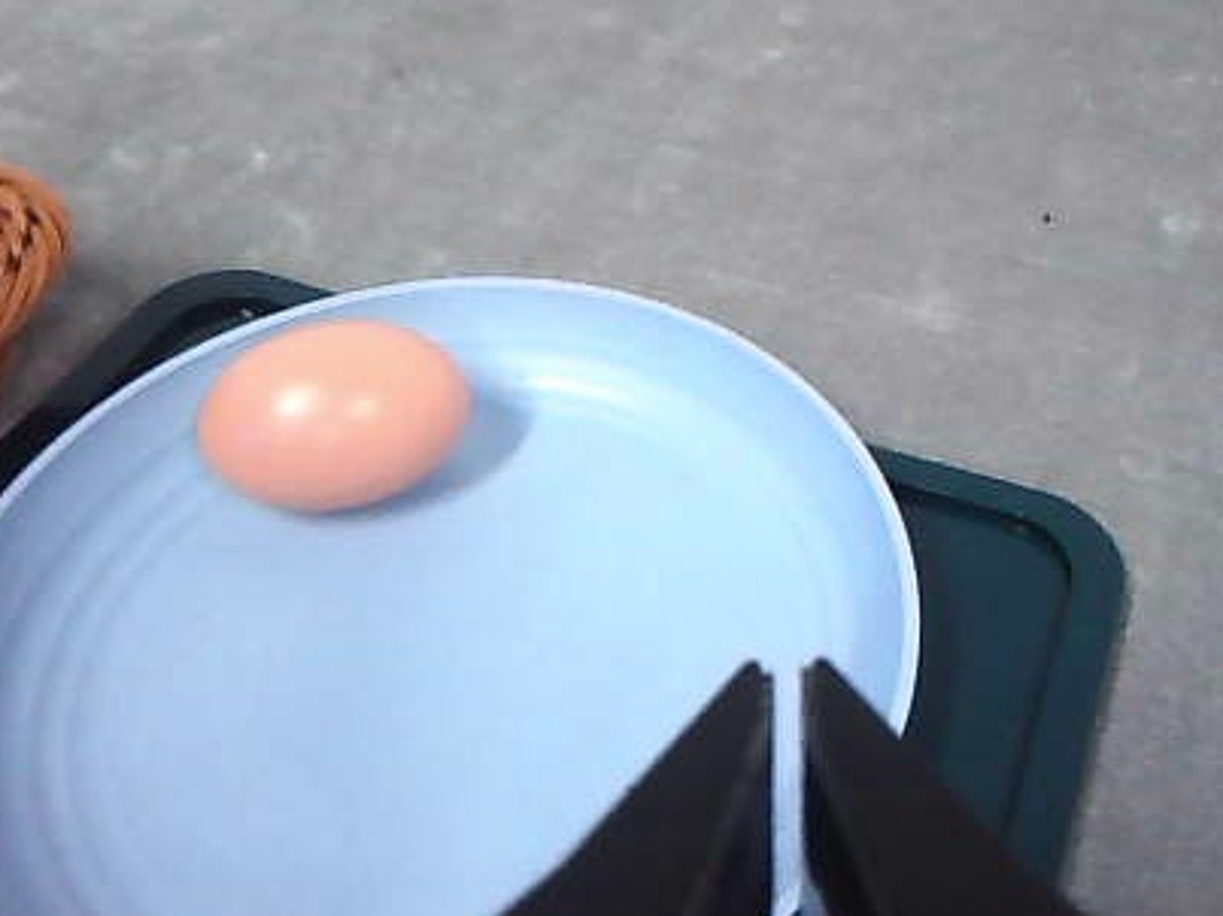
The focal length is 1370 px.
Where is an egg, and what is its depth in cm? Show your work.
Position in the image: (335, 414)
Edges: (201, 415), (468, 415)
Size in the image = 468 - 201 = 267 px
True size ≈ 5.6 cm
Depth = focal length * true size / size in the image = 1370 * 5.6 / 267 = 28.7 cm
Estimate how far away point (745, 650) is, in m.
0.30
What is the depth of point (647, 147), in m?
0.44
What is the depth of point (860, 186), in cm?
42.8
